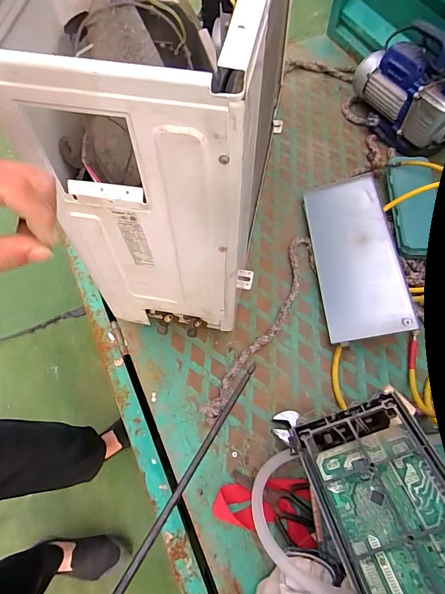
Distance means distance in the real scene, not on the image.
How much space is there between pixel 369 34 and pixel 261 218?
709 mm

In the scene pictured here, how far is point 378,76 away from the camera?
1007mm

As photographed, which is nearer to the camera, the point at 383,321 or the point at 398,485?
the point at 398,485

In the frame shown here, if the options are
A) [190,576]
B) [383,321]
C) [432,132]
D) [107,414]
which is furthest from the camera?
[107,414]

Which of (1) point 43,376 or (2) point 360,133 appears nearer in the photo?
(2) point 360,133

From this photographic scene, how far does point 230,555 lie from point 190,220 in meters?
0.544

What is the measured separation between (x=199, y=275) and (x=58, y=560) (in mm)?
944

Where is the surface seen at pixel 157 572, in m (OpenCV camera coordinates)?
(-0.196, 0.831, 1.113)

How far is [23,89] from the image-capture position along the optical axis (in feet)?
1.049

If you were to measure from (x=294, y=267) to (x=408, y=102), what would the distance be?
0.541 metres

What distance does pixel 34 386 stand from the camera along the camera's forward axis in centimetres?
128.9

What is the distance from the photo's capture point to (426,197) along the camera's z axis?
2.695ft

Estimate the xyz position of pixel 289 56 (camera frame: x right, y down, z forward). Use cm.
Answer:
(22.2, -79.7, 122.3)

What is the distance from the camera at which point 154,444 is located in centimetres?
68.9

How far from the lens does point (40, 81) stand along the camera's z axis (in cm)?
31.2

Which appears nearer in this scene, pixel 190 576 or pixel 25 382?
pixel 190 576

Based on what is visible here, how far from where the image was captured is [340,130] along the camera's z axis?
1067mm

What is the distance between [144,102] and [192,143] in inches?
2.05

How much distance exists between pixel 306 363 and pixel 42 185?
615mm

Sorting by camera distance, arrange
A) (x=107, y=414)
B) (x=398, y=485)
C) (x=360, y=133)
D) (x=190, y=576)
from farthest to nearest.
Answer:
(x=107, y=414) > (x=360, y=133) > (x=190, y=576) > (x=398, y=485)

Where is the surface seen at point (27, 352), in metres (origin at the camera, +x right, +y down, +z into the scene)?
(-0.711, 0.204, 1.348)

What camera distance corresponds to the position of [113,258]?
540 millimetres

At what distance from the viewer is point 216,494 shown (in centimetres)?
64.4
